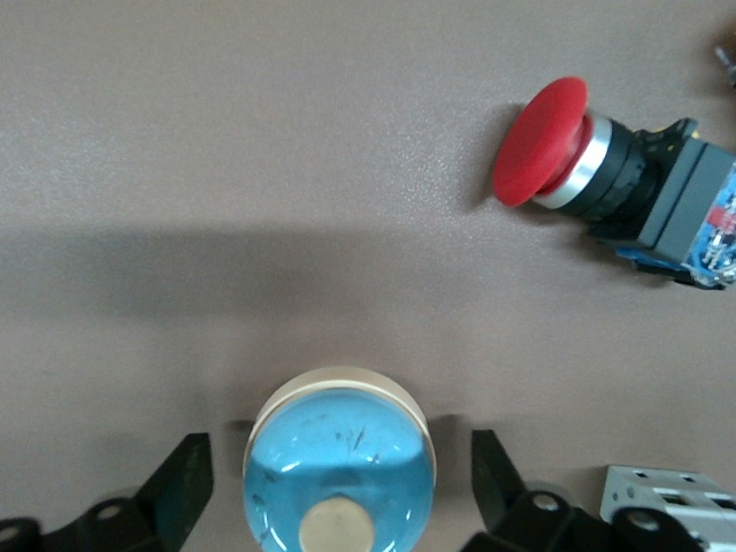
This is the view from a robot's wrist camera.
The spot at <593, 204> appears at a camera distance of 12 centimetres.
The spot at <244, 146> is at a depth of 14 centimetres.
Of the blue bell at <342, 458> and the spot at <200, 171>, the camera is closer to the blue bell at <342, 458>.
In this image, the depth of the spot at <60, 182> is roughly 14 centimetres.
